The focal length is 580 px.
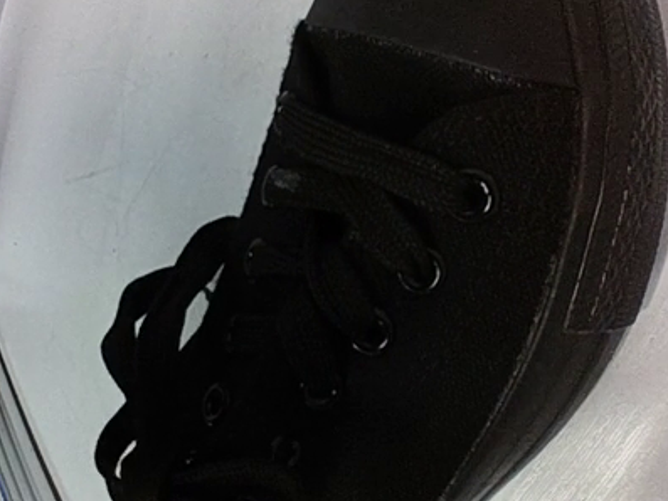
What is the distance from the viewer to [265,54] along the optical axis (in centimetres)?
19.8

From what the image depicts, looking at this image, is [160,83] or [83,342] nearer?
[160,83]

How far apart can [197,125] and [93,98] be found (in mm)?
119

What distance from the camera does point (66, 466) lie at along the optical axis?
1.059 feet

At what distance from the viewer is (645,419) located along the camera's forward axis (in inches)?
4.24

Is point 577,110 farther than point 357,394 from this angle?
No

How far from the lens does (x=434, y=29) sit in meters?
0.095

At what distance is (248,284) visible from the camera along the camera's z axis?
0.415 feet

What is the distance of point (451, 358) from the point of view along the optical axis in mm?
103

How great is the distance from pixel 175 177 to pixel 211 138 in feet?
0.091

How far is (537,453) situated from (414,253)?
0.182 feet

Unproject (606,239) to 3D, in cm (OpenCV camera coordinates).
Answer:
(4.5, -0.2, 9.0)

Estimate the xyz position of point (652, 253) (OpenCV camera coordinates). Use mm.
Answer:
(59, 0, 96)

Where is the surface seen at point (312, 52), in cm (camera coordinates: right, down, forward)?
(-0.4, -4.1, 11.5)

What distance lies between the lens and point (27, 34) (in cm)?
42.1

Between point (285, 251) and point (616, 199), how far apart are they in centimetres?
6.5

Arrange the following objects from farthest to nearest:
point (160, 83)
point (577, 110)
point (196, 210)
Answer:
point (160, 83) > point (196, 210) > point (577, 110)

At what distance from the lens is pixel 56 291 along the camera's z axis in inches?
13.15

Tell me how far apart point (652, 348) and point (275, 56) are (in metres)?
0.149

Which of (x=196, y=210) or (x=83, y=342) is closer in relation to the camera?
(x=196, y=210)

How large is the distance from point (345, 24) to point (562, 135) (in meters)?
0.047

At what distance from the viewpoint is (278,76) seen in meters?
0.192

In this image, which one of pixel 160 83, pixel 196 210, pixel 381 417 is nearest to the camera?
pixel 381 417
